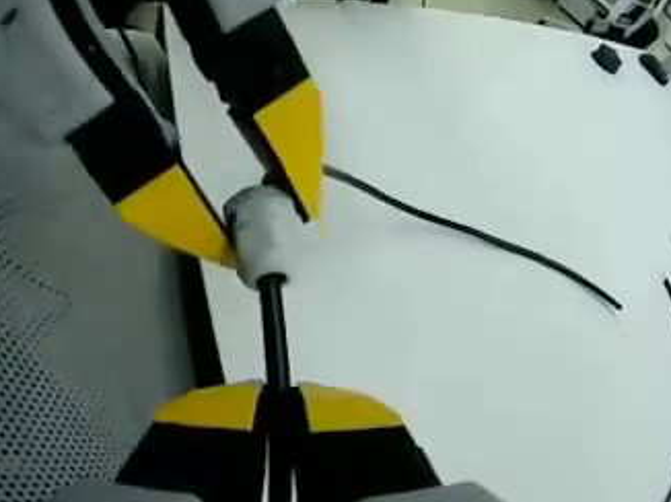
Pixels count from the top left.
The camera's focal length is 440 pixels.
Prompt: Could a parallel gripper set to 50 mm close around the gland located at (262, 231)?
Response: Yes

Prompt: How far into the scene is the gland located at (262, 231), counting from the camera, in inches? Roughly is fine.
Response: 5 in

